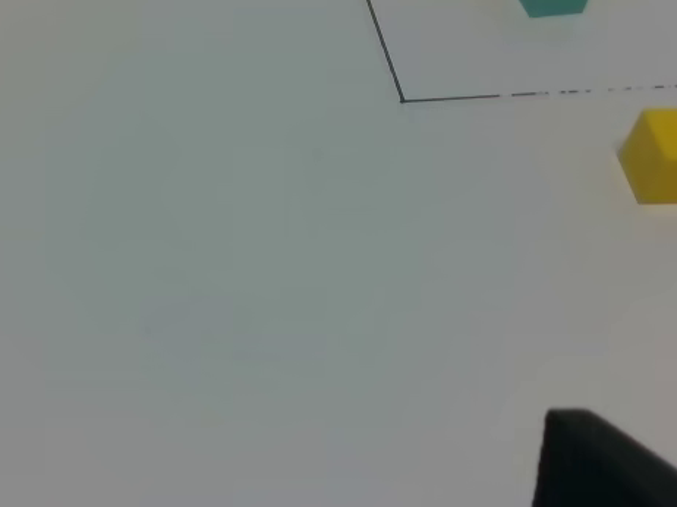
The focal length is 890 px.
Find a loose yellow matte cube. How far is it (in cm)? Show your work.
Pixel: (661, 156)
Endpoints: (660, 109), (660, 204)
Apparent size = 204 − 109 = 95 px
True size ≈ 5.4 cm
Depth = focal length × true size / apparent size = 890 × 5.4 / 95 = 50.6 cm
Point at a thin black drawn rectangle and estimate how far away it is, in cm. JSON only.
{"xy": [403, 100], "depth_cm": 56.3}
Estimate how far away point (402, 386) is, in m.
0.432
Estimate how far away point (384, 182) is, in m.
0.516
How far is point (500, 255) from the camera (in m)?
0.484
